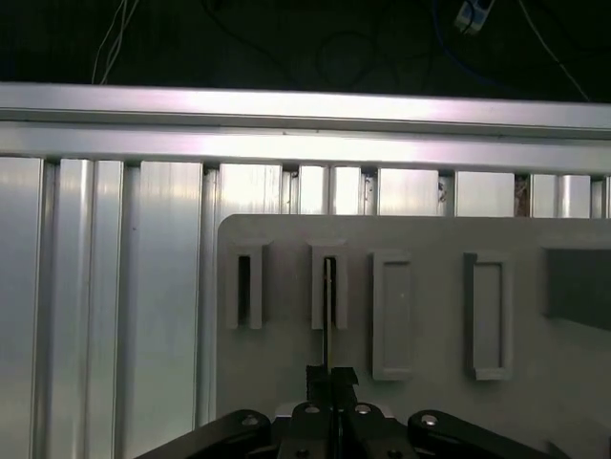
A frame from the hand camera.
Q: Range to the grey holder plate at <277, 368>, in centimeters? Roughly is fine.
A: around 18cm
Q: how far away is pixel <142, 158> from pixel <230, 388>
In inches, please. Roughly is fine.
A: around 5in
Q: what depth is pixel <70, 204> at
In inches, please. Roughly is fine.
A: around 7in
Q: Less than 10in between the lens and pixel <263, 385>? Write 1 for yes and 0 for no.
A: 1
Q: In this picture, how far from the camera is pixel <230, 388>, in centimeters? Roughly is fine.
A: around 18cm
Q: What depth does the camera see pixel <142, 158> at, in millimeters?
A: around 190mm
